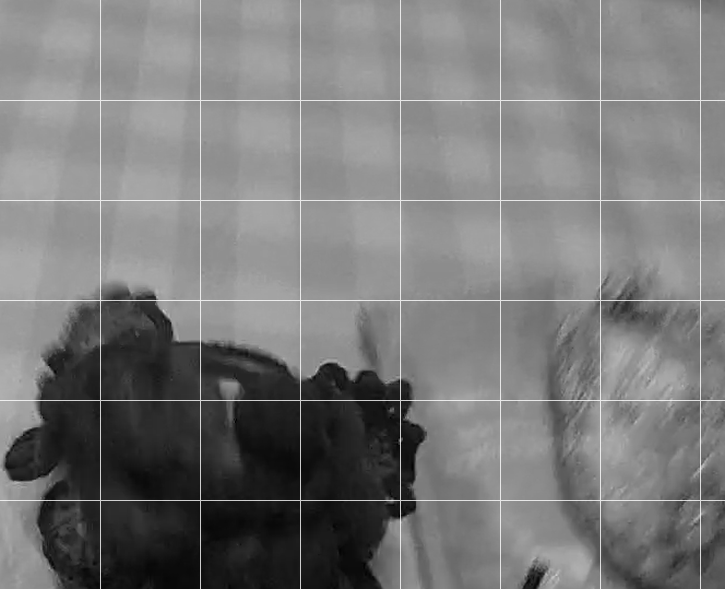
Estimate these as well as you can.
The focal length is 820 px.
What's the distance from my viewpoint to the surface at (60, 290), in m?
0.223 meters

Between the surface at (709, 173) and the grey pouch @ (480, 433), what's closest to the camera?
The grey pouch @ (480, 433)

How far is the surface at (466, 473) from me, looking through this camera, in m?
0.214 meters

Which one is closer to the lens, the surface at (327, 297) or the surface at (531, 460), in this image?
The surface at (531, 460)

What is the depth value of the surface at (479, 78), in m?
0.340 meters

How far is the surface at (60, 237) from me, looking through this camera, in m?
0.235 meters

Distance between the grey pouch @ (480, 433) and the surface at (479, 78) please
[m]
0.179 meters

